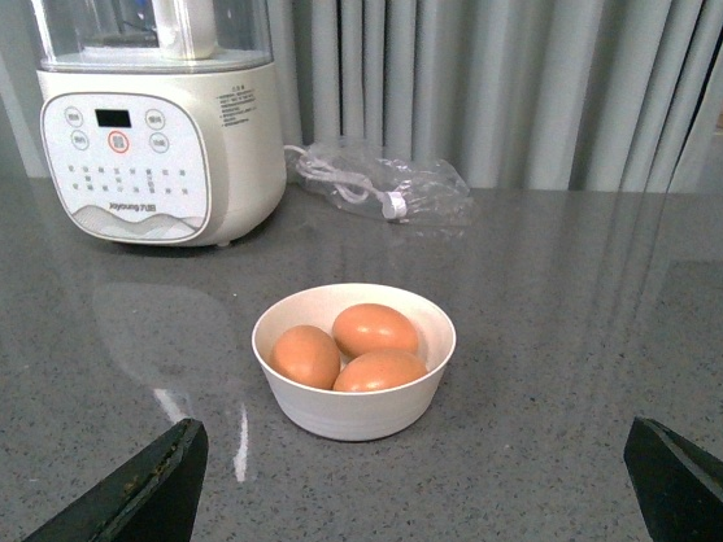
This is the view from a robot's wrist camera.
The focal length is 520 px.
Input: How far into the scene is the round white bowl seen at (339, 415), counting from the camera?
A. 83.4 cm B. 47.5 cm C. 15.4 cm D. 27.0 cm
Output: D
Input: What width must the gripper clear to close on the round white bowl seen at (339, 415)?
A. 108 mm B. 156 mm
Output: A
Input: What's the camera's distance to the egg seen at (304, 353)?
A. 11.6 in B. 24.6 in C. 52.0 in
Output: A
